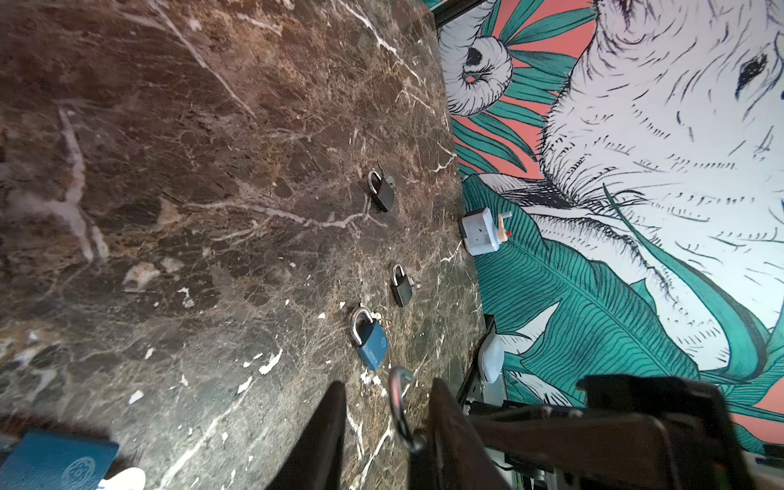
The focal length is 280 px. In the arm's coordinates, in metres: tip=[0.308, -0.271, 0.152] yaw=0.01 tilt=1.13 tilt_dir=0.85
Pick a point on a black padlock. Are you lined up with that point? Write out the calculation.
Black padlock: pixel (400, 290)
Where the gripper would land if lowered straight down: (196, 362)
Error right in the picture: about 0.224 m
Error up in the picture: about 0.057 m
Picture right, in the arm's axes = (cos(yaw), sin(yaw)) = (cos(0.01), sin(0.01)) = (1.000, 0.010)
Picture up, in the arm's axes = (-sin(yaw), cos(yaw)) = (-0.010, 1.000)
Move = error right * picture right + error up * picture up = 0.224 * (1.000, 0.010) + 0.057 * (-0.010, 1.000) = (0.223, 0.059) m
Goal = tip + move = (0.308, -0.271) + (0.223, 0.059) = (0.531, -0.212) m
Length of the move = sqrt(0.223^2 + 0.059^2) = 0.231 m
Lined up (within 0.02 m)? 0.231 >= 0.02, so no
